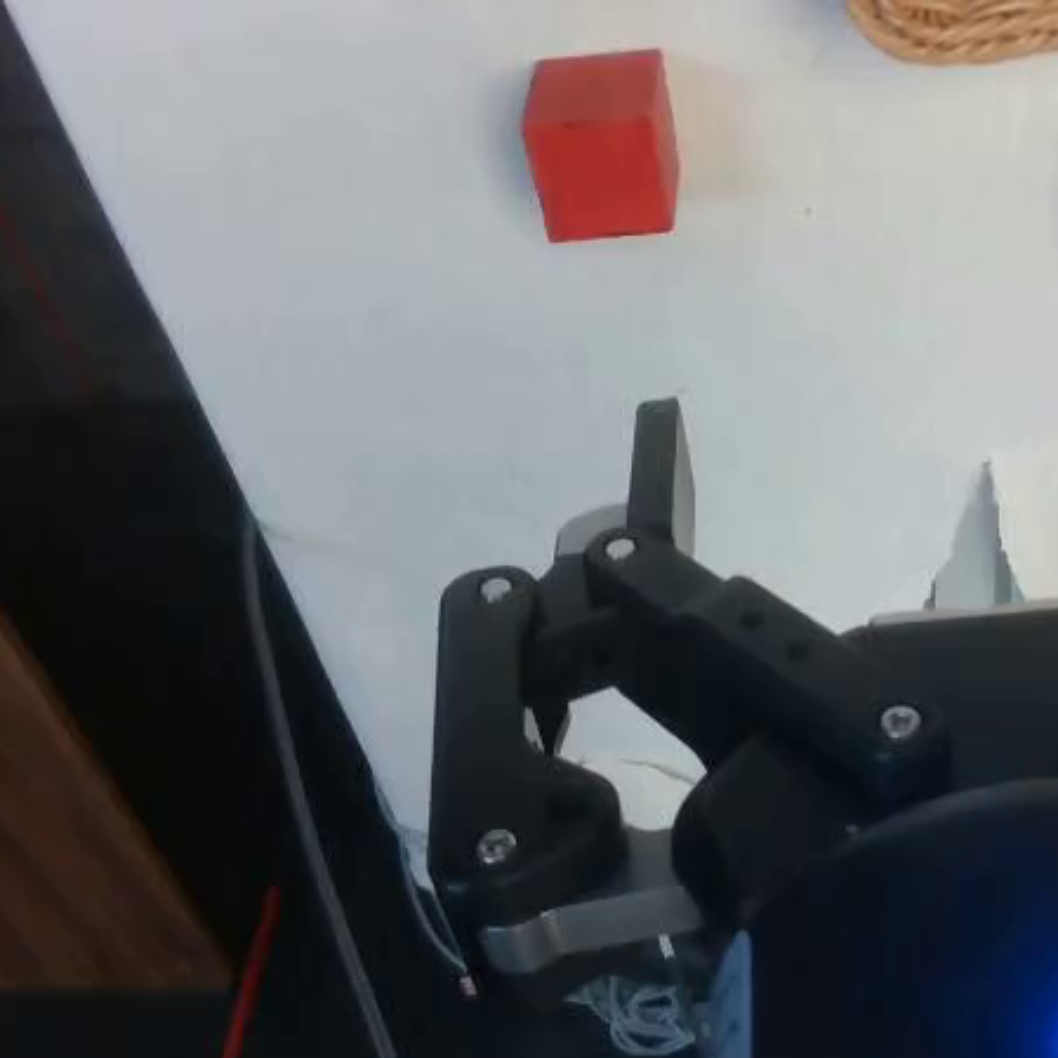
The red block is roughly 55 mm across.
